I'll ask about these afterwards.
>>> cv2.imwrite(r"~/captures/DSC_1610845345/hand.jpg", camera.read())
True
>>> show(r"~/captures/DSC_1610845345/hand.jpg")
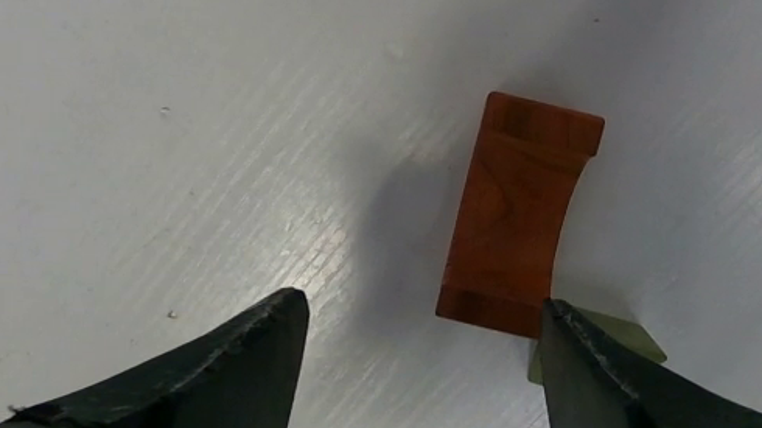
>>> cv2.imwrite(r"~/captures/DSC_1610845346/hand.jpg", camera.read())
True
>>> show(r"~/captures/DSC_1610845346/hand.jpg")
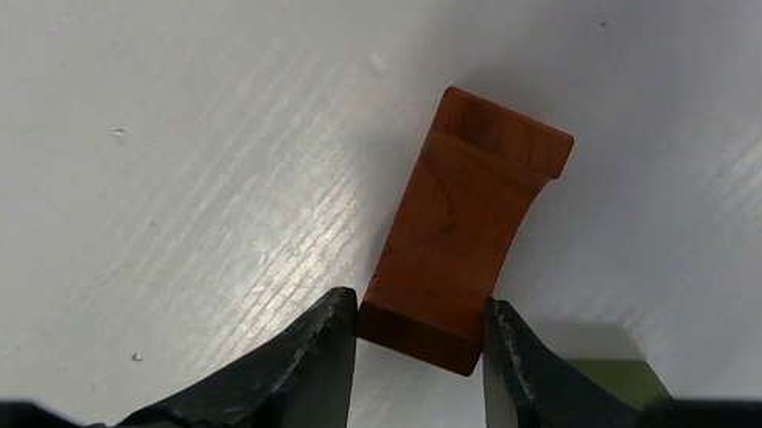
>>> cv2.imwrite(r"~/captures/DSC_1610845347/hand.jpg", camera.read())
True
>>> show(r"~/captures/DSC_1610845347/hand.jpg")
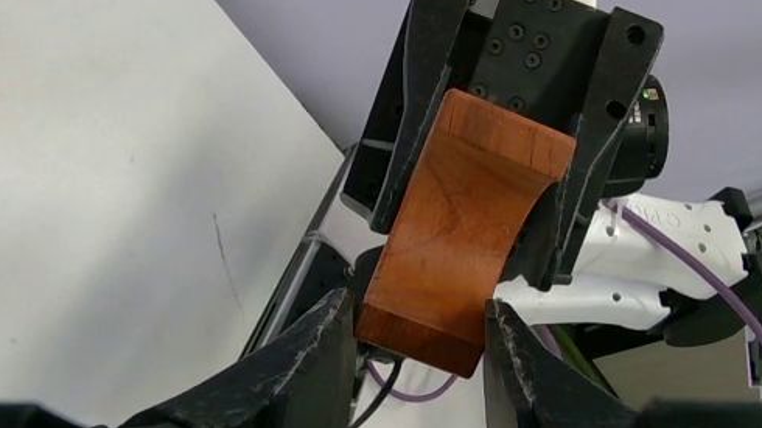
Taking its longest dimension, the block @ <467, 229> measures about 2.4 in.
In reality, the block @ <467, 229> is 1.1 in wide.
